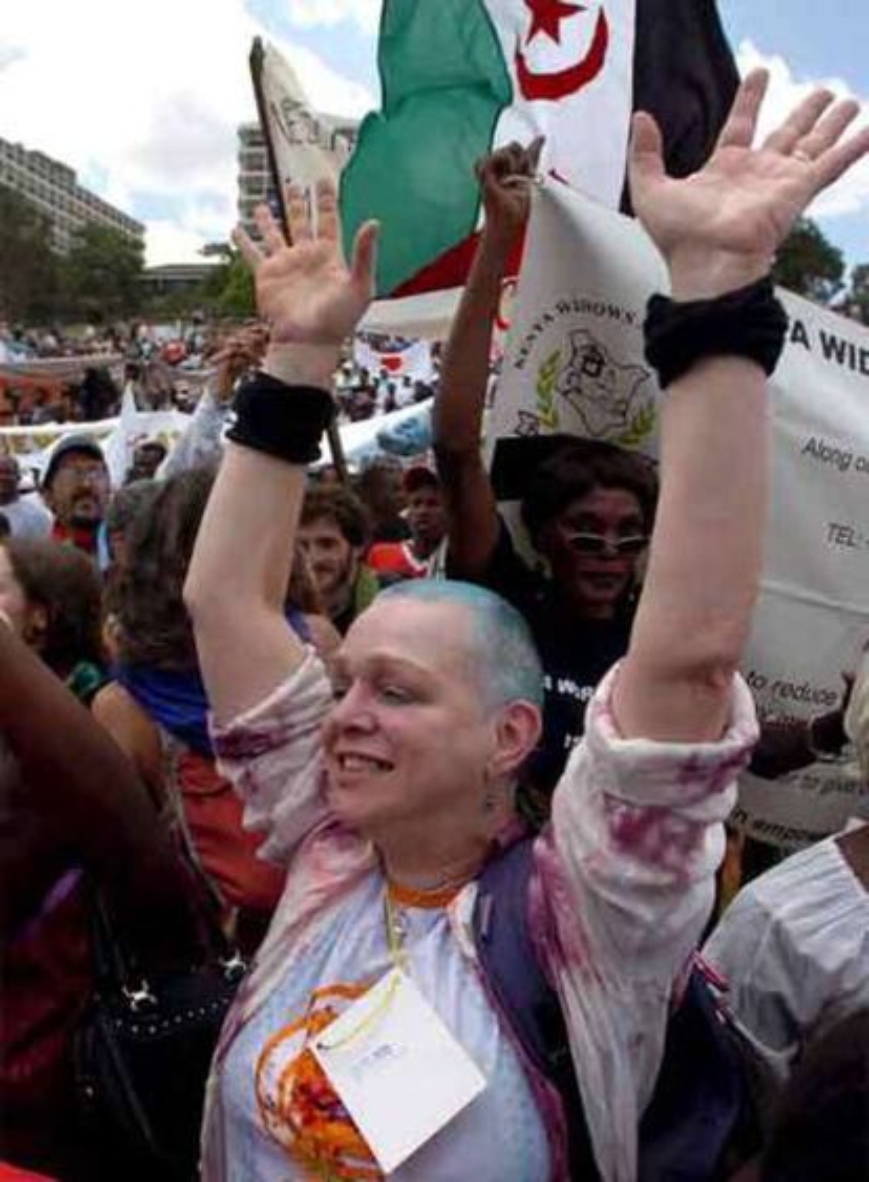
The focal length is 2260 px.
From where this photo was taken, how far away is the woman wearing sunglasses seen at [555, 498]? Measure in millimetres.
It's 3618 mm away.

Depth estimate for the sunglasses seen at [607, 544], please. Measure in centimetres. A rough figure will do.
Around 360 cm.

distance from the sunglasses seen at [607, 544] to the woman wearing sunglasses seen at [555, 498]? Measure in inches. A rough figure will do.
Roughly 4 in.

